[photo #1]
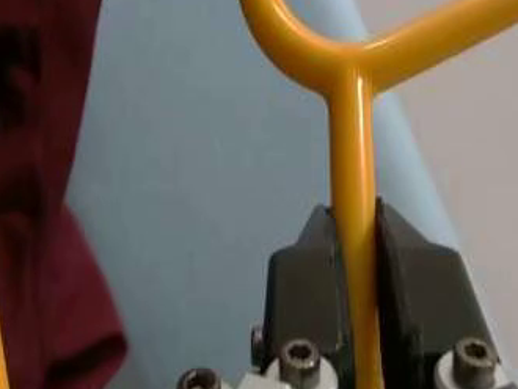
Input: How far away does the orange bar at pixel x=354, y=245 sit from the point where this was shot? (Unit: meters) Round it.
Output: 0.12 m
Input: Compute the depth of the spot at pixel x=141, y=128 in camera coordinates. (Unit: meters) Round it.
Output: 0.62 m
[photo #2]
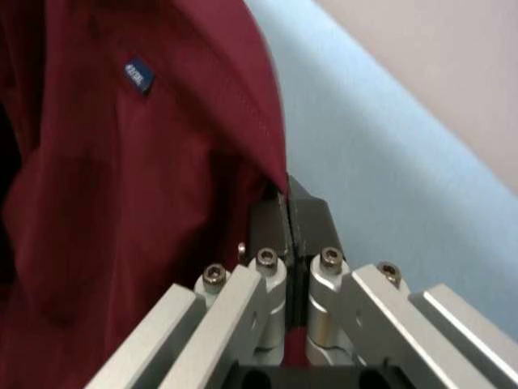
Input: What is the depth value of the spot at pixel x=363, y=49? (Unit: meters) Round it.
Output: 0.50 m
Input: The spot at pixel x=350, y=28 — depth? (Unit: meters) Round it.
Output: 0.51 m
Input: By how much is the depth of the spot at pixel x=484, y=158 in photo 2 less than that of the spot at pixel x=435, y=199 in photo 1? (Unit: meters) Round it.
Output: 0.21 m
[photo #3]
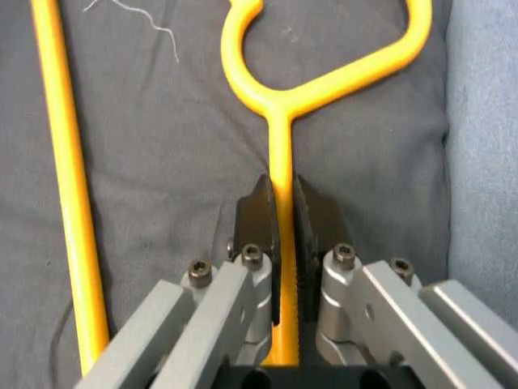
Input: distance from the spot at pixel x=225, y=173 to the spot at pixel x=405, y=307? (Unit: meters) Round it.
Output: 0.10 m
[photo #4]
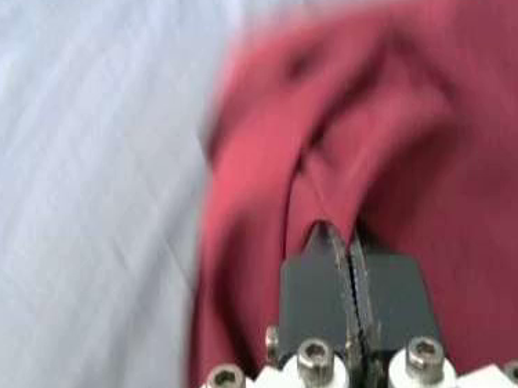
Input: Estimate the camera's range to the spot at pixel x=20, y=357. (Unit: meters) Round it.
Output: 0.42 m
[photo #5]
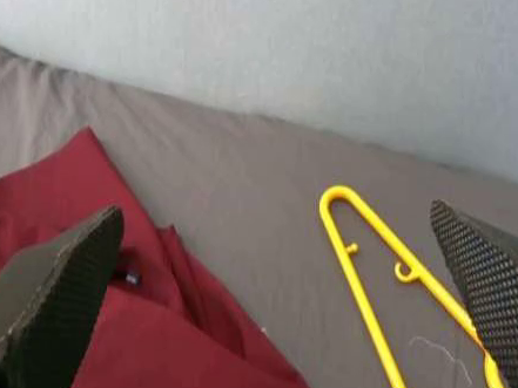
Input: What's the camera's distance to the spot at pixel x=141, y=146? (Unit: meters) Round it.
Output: 0.53 m
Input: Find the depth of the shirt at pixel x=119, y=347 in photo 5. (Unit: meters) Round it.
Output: 0.34 m
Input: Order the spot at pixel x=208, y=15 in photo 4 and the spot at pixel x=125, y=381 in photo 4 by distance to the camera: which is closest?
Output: The spot at pixel x=125, y=381 in photo 4
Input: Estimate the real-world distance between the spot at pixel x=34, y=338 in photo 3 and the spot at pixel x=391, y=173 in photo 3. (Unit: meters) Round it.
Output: 0.19 m
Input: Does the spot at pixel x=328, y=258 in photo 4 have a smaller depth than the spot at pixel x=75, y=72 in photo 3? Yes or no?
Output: Yes
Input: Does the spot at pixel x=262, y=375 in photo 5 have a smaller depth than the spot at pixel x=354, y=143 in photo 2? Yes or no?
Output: Yes
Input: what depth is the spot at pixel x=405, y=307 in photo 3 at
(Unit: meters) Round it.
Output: 0.06 m
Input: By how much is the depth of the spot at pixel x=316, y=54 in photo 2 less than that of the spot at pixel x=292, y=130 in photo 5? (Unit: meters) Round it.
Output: 0.11 m
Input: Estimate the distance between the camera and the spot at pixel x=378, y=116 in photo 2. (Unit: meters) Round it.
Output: 0.43 m
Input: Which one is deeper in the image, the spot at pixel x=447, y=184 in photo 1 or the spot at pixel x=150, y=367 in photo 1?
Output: The spot at pixel x=447, y=184 in photo 1
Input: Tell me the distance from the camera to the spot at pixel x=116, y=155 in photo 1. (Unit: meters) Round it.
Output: 0.62 m
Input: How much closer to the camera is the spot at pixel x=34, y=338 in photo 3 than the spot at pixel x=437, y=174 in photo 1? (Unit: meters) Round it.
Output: 0.55 m
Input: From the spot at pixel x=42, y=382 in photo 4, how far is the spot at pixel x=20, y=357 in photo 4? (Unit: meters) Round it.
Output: 0.04 m
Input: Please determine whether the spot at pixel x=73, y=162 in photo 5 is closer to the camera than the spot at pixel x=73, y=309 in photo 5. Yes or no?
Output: No
